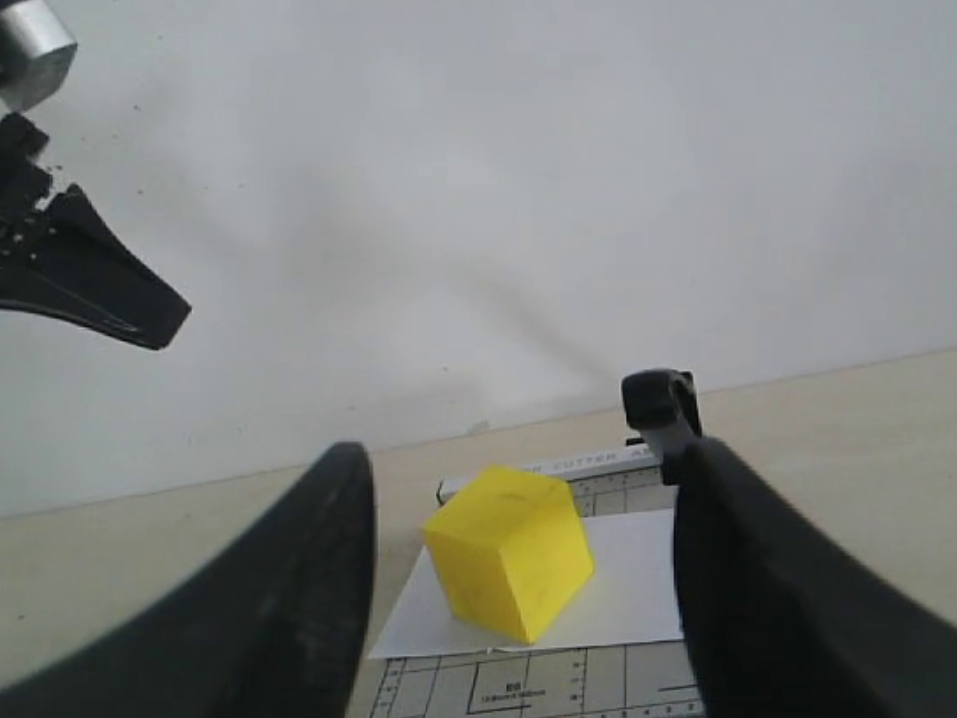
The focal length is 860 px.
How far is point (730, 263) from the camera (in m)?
0.691
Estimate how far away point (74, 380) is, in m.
0.813
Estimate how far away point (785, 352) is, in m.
0.715
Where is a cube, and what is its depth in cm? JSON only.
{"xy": [509, 551], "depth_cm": 44.4}
